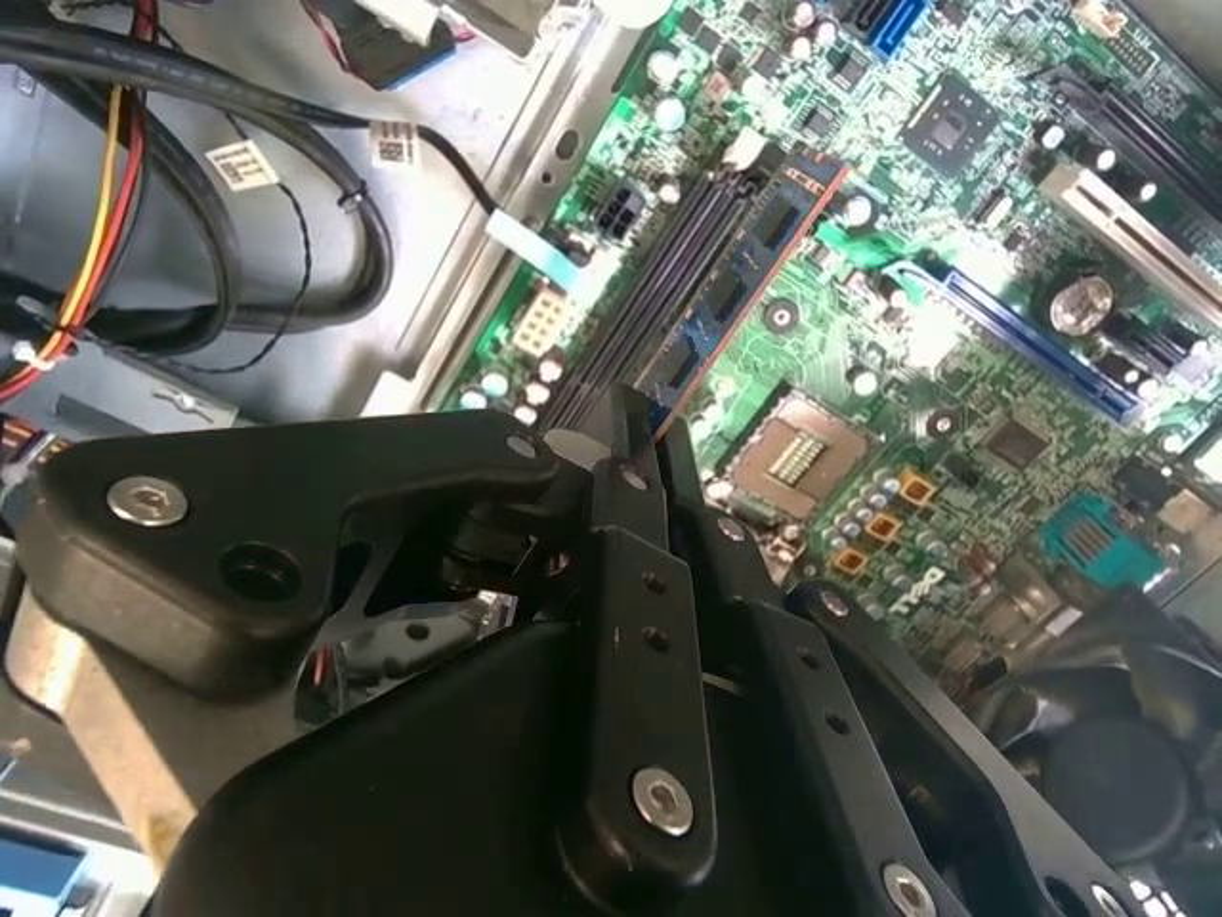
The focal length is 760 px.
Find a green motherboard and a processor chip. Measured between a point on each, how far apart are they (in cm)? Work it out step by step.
Green motherboard: pixel (957, 400), depth ≈ 26.6 cm
Processor chip: pixel (804, 449), depth ≈ 27.2 cm
Difference across the image ≈ 5.6 cm
Depth difference = 27.2 − 26.6 = 0.6 cm
Total distance = √(difference across the image² + depth difference²) = √(5.6² + 0.6²) = 5.6 cm
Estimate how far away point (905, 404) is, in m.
0.265
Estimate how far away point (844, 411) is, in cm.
26.6
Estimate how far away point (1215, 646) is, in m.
0.224
